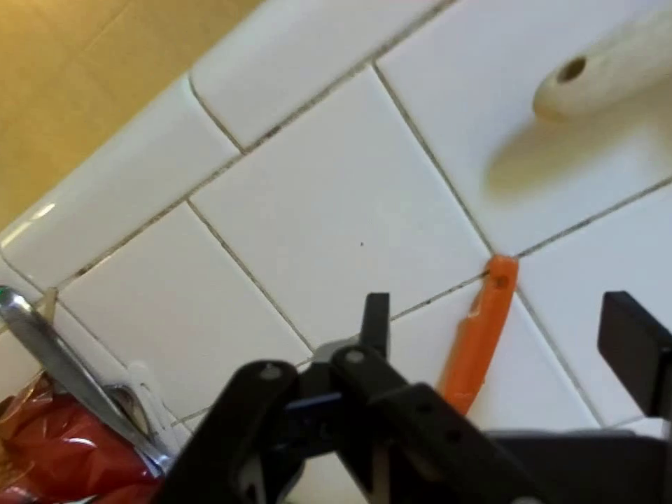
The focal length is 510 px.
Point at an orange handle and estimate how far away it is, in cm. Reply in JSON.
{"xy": [479, 339], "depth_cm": 24.7}
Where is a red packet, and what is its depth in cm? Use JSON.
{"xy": [72, 444], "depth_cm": 30.3}
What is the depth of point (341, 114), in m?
0.215
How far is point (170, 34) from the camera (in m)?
1.265
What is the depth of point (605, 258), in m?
0.226
